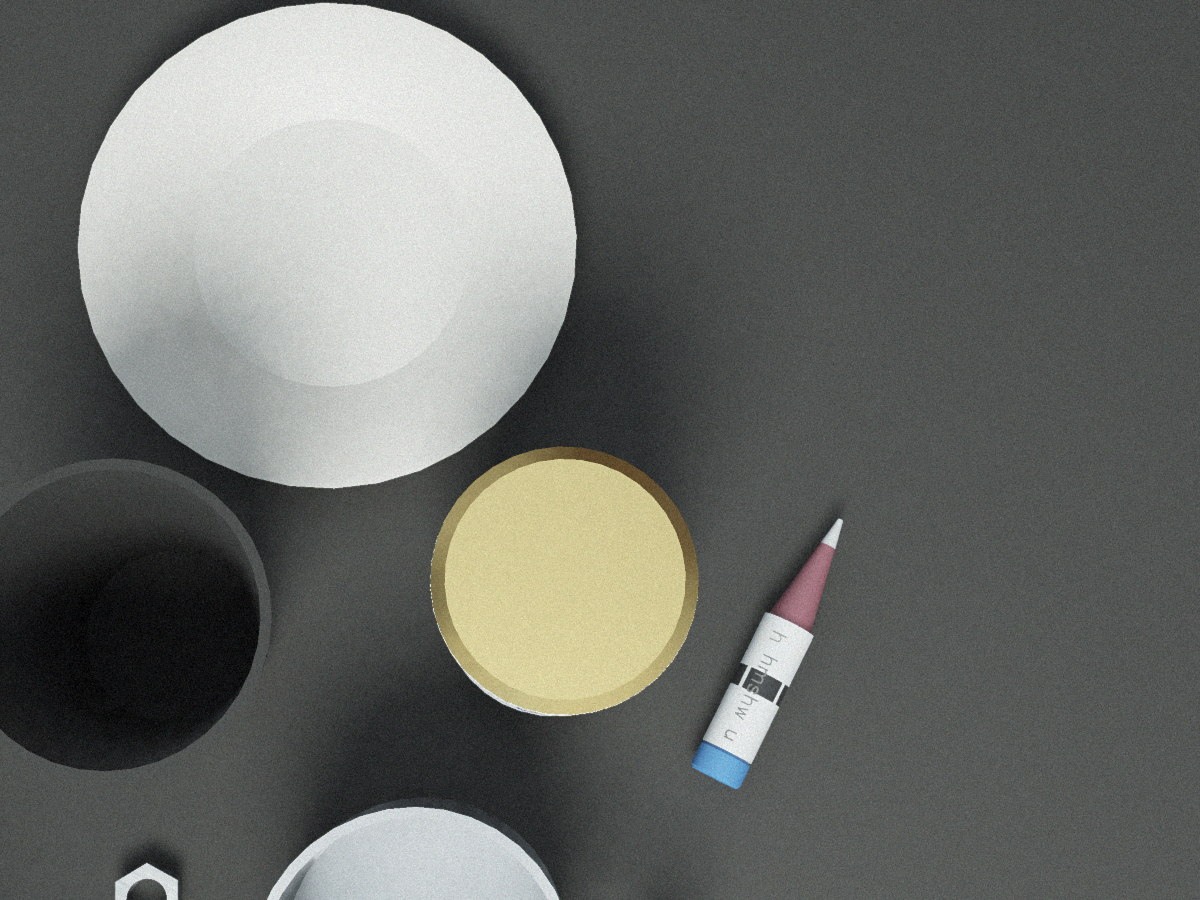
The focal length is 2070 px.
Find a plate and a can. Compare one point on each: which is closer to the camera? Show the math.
Plate: pixel (327, 245), depth ~ 68.3 cm
Can: pixel (564, 581), depth ~ 56.6 cm
Depths: 56.6 < 68.3
Closer: can
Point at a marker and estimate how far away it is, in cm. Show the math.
Location: (765, 672)
Edges: (714, 777), (840, 519)
Apparent size = sqrt((840 - 714)**2 + (777 - 519)**2) = 287 px
Actual size ~ 9.3 cm
Depth = focal length * actual size / apparent size = 2070 * 9.3 / 287 = 67.1 cm
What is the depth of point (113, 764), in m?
0.562
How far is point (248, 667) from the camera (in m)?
0.664
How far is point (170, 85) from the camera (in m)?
0.674
